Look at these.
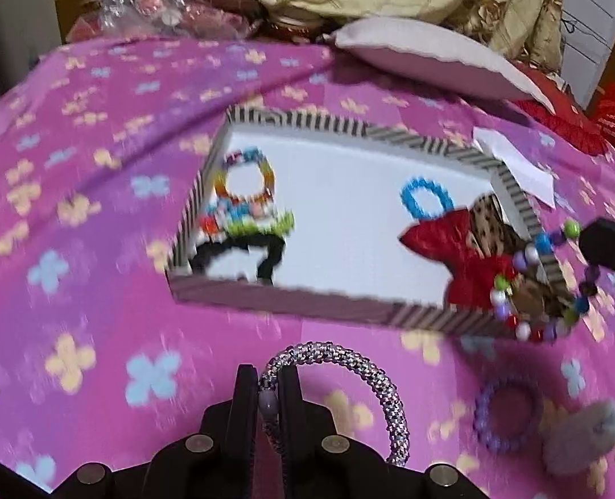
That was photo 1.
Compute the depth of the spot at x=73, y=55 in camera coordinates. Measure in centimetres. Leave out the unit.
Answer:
51.0
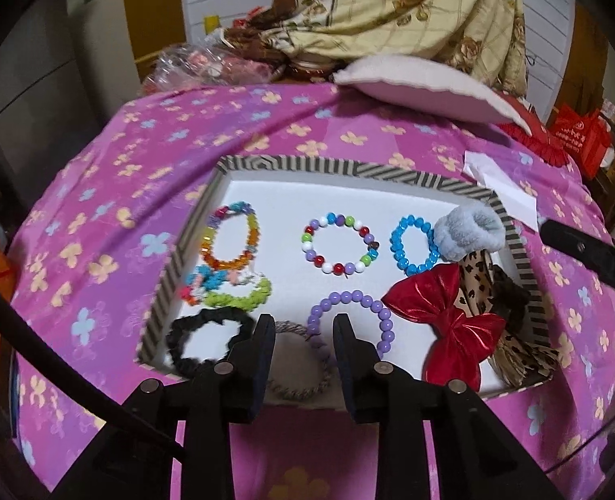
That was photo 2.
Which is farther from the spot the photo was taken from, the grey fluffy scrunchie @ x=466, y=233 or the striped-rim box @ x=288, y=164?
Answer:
striped-rim box
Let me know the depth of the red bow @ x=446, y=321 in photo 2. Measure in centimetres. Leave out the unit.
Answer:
16.4
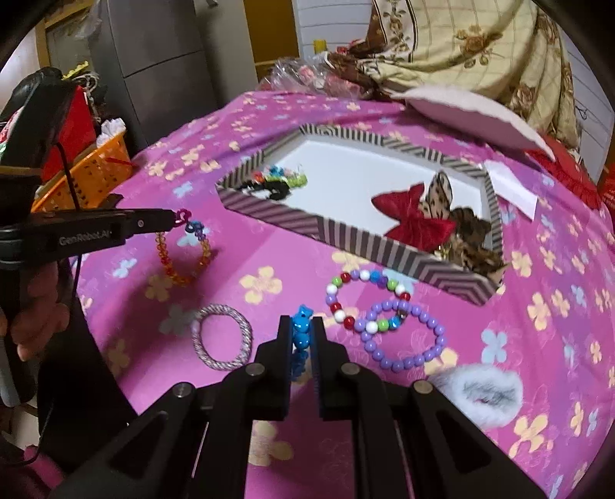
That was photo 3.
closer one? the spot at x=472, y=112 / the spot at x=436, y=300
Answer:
spot at x=436, y=300
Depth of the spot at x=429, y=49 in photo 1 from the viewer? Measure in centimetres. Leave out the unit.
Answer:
47.6
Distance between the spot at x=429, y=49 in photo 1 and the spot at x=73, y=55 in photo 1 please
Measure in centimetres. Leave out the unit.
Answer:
66.0
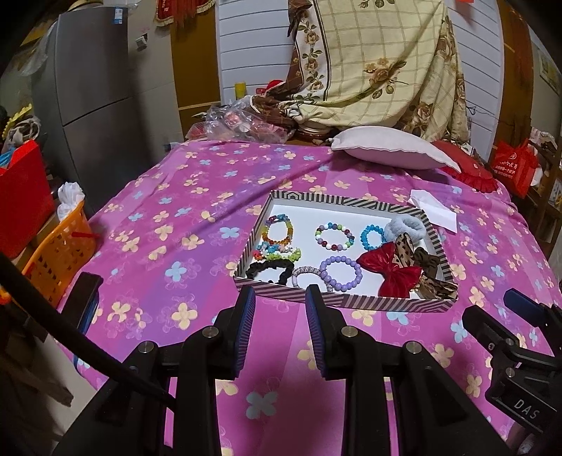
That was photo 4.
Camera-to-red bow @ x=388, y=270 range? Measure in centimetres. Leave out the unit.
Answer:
30.0
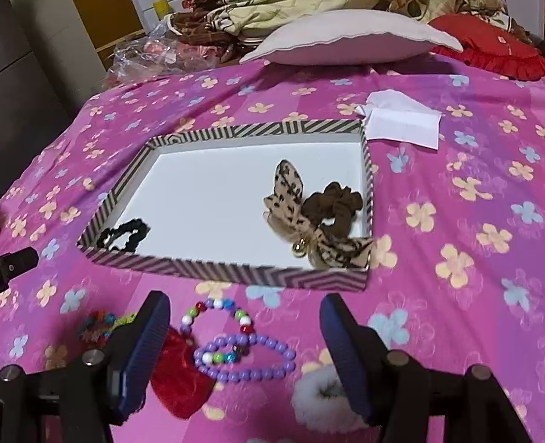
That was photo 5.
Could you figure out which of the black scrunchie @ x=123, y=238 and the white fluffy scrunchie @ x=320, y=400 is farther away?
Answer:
black scrunchie
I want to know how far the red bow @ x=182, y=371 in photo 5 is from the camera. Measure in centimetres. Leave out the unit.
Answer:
21.3
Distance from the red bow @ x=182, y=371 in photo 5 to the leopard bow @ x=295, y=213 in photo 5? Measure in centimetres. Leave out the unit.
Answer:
17.6
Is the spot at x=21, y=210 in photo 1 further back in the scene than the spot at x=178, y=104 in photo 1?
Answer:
no
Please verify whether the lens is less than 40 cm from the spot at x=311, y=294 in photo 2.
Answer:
yes
